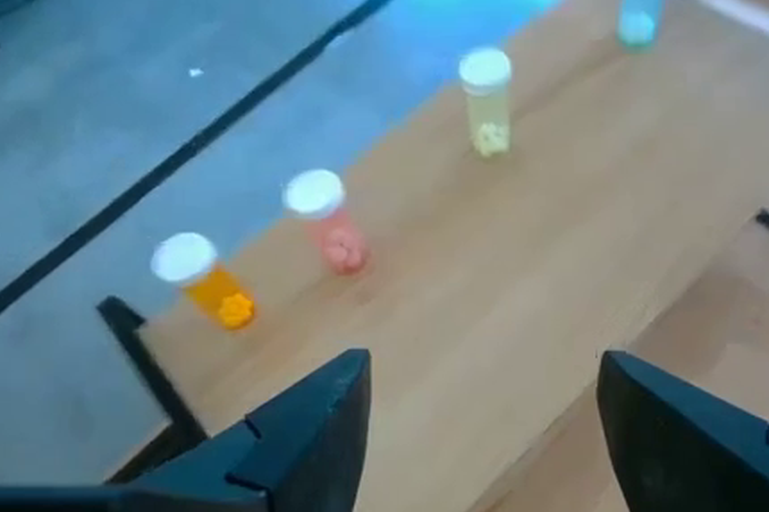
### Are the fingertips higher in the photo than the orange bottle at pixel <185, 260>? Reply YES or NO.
NO.

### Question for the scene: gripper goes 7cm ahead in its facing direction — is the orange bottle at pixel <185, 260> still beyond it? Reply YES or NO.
YES.

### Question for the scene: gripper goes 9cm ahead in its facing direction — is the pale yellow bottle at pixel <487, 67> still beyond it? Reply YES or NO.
YES.

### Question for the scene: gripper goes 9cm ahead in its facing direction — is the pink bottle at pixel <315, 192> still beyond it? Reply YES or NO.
YES.

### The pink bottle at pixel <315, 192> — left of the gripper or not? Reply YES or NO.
YES.

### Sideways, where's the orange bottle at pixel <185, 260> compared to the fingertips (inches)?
Left 5in.

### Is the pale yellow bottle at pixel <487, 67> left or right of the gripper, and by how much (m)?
Right 0.02m.

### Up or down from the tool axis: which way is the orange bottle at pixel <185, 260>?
Down.

